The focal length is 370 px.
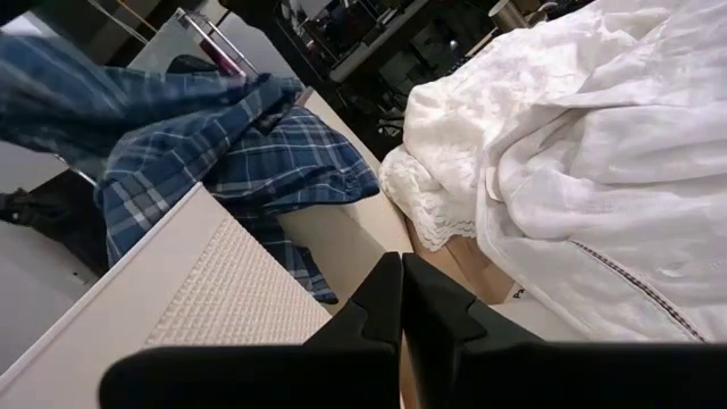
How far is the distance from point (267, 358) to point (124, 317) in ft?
0.388

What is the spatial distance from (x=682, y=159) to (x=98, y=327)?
0.969 ft

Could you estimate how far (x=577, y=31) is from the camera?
437 millimetres

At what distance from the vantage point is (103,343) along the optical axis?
0.114 meters

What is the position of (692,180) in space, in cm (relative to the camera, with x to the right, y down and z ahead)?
(18.7, -1.5, 20.8)

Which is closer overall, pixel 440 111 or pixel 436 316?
pixel 436 316

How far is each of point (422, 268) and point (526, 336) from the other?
0.111 ft

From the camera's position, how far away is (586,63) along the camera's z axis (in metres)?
0.400

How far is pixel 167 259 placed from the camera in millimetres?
151

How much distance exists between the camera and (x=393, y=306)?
71mm

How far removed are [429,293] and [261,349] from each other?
4.8 centimetres

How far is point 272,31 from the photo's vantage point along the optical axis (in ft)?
2.424

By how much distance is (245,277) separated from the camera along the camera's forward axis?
0.602 ft

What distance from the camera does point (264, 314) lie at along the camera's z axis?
0.592ft

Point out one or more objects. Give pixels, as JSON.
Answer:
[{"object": "white garments", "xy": [591, 148]}]

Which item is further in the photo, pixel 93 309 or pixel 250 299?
pixel 250 299

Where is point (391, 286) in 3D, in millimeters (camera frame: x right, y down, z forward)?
(6, 17, 80)
